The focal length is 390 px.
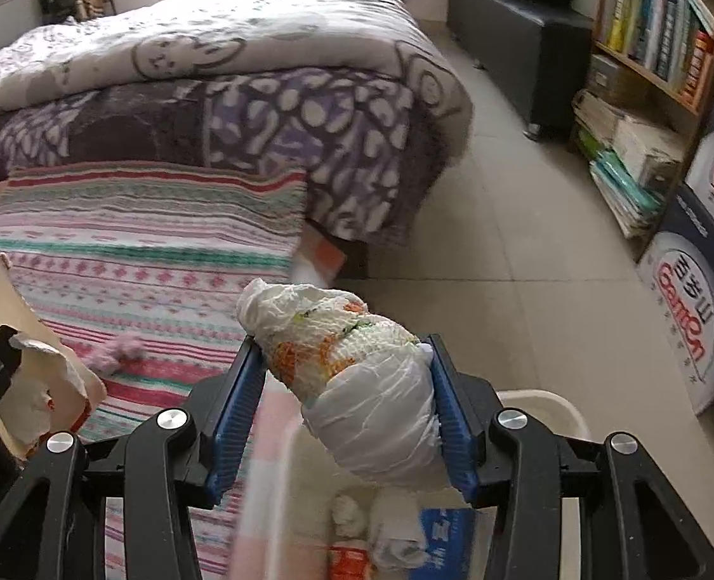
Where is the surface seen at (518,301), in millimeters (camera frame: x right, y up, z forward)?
(297, -26, 678)

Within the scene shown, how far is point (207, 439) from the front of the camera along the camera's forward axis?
2.93 inches

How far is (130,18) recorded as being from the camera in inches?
45.69

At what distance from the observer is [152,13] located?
1.128 m

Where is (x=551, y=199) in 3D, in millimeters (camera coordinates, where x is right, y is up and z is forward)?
(493, 217, 885)

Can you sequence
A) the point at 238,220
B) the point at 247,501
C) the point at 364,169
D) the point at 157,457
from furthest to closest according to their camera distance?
the point at 364,169
the point at 238,220
the point at 247,501
the point at 157,457

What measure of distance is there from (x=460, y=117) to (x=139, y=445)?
630 millimetres

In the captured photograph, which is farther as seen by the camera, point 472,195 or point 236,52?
point 472,195

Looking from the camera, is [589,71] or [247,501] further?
[589,71]

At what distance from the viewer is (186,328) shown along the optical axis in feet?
1.049

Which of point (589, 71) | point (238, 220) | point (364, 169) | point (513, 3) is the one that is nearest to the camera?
point (238, 220)

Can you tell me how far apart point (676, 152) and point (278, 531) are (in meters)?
0.965

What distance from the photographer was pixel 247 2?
91.1cm

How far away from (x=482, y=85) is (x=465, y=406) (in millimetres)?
1647

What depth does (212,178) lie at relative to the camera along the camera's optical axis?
483mm

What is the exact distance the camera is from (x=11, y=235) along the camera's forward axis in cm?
39.3

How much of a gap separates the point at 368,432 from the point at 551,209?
926 millimetres

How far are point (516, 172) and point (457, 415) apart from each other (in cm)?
103.2

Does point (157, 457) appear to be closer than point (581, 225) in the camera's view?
Yes

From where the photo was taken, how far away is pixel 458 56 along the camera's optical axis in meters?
1.658

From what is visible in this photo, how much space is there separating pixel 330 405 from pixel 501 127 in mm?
1273

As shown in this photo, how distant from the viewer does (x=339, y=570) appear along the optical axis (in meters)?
0.366

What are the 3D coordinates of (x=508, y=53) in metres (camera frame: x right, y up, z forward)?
(0.528, 0.787, 1.081)
